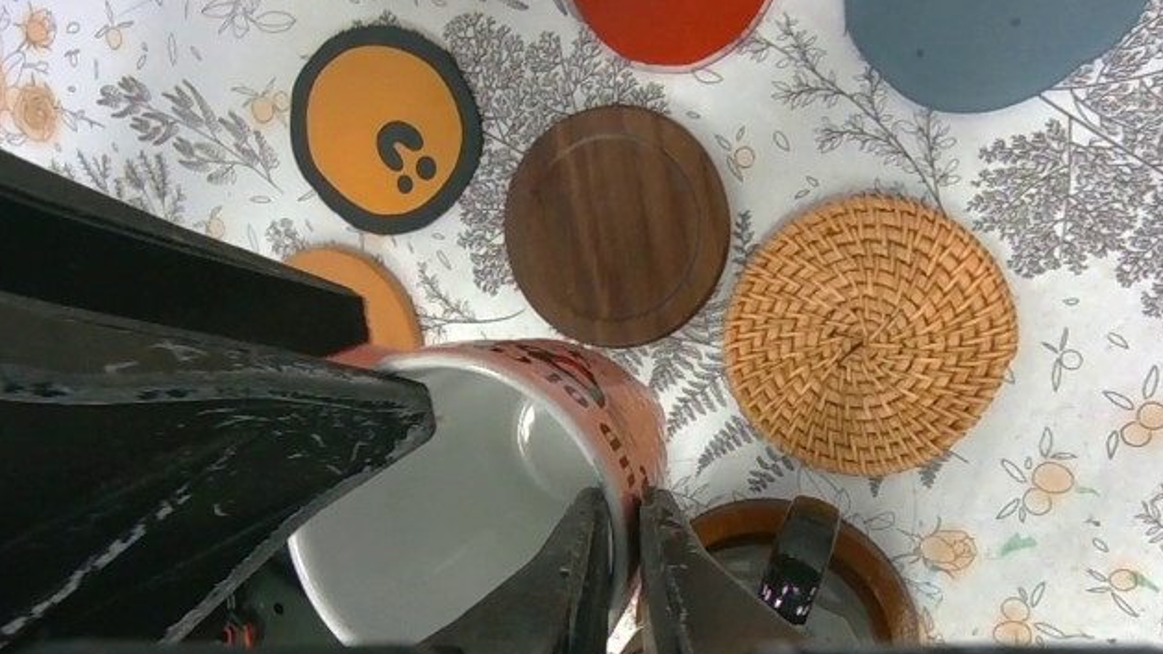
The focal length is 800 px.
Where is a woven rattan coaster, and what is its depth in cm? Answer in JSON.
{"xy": [869, 335], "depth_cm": 28.1}
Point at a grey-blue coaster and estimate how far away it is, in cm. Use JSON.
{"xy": [1001, 12], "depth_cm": 25.3}
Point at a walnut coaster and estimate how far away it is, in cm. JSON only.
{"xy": [614, 224], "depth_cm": 30.2}
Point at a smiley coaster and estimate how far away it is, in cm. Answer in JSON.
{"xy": [387, 126], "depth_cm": 32.8}
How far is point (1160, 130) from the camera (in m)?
0.246
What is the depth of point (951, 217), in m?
0.270
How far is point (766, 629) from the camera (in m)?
0.082
